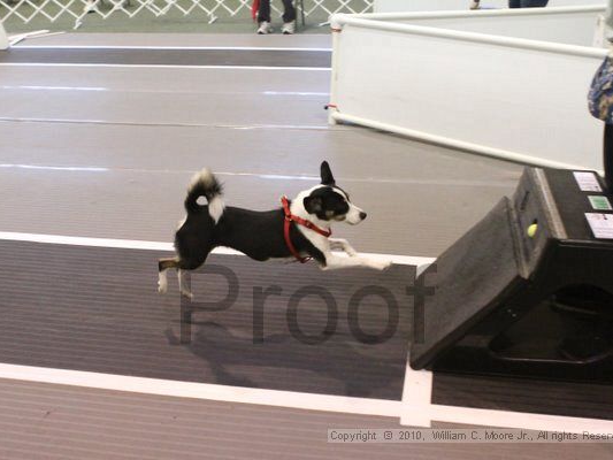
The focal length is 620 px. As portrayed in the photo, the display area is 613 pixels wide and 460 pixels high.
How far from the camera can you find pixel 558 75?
151 inches

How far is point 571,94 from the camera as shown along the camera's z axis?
3.82 metres

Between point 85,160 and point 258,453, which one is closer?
point 258,453

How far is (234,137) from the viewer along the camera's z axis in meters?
4.81

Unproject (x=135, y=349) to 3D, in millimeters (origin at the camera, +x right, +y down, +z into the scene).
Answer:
(-672, 467, 2432)

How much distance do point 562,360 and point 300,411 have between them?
3.02 ft

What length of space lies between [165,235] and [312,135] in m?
1.85

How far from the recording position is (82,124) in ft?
16.9

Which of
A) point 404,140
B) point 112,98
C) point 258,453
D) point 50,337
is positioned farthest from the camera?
point 112,98

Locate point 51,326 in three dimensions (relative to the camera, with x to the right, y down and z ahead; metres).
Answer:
(-1.06, 0.40, 2.58)

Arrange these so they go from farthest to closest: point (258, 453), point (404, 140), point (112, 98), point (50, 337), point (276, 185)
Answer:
point (112, 98) → point (404, 140) → point (276, 185) → point (50, 337) → point (258, 453)

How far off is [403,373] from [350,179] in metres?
1.92

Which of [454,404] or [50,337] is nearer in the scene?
[454,404]

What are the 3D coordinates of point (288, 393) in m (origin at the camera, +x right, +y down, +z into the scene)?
(-0.06, 0.57, 2.17)

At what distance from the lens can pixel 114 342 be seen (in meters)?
2.47

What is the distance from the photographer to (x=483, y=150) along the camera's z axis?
4283 millimetres

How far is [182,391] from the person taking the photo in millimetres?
2197

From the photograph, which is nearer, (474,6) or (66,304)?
(66,304)

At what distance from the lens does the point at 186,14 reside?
9960 mm

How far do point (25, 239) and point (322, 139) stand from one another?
2.26 m

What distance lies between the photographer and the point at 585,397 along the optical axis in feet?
6.94

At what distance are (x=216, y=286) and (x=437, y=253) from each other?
1.10 meters

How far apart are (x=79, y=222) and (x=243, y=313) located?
4.52 feet
